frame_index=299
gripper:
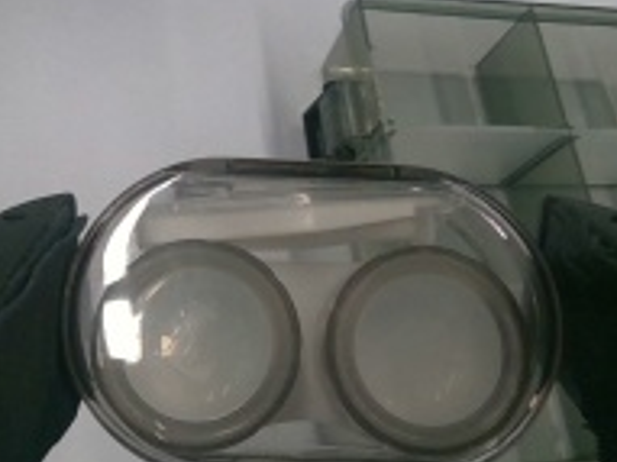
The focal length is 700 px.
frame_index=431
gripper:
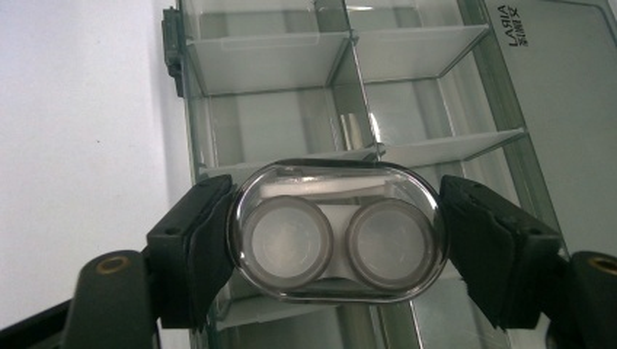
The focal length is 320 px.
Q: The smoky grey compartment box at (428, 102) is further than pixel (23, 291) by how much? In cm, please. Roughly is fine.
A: 5 cm.
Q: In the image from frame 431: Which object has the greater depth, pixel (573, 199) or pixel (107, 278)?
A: Pixel (573, 199).
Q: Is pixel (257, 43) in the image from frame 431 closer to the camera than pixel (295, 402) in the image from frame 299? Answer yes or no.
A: No.
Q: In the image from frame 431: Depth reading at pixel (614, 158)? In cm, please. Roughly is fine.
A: 17 cm.
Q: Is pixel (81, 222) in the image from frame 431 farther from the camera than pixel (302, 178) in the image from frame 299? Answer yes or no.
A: Yes.
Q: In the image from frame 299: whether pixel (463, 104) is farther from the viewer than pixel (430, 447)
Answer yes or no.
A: Yes.
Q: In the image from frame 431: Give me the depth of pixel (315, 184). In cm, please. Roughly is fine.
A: 9 cm.
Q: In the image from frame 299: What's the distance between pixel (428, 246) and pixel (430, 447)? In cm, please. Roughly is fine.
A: 2 cm.
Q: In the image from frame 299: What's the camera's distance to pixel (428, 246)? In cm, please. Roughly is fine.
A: 9 cm.
